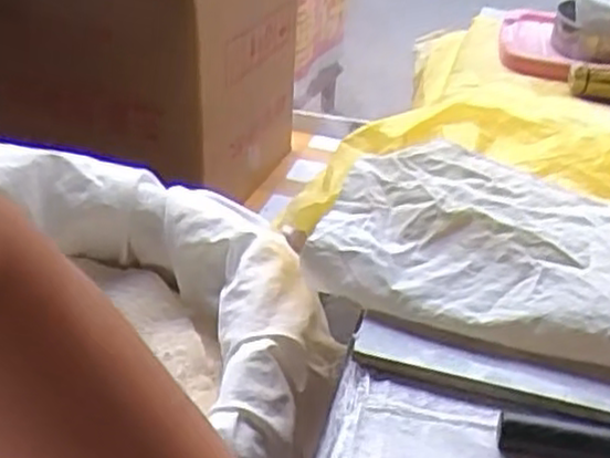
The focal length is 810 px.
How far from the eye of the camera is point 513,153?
2.350ft

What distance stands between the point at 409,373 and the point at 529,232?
0.484 feet

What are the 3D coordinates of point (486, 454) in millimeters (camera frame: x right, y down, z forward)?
(110, 136, 489)

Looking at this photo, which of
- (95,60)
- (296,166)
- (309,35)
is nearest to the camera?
(95,60)

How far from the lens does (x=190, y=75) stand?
107.0cm

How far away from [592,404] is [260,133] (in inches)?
32.15

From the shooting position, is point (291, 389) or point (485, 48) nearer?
point (291, 389)

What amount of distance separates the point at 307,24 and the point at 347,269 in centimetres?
115.2

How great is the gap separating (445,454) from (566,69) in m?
0.581

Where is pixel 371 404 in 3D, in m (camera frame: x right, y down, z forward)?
(0.043, 0.112, 0.522)

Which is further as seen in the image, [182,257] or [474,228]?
[182,257]

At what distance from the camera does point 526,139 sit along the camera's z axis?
722 mm

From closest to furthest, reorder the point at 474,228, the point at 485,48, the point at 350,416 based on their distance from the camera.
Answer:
1. the point at 350,416
2. the point at 474,228
3. the point at 485,48

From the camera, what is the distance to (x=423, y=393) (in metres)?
0.532

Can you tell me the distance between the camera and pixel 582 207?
65.1 cm

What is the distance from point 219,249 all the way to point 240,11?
1.421 feet

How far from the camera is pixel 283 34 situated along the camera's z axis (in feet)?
3.970

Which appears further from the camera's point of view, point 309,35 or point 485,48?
point 309,35

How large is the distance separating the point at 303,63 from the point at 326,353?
116.2 centimetres

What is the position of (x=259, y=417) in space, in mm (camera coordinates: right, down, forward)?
(-32, 134, 587)

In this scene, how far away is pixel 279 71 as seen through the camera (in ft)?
4.018

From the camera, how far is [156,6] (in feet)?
3.301

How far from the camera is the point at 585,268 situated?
575mm
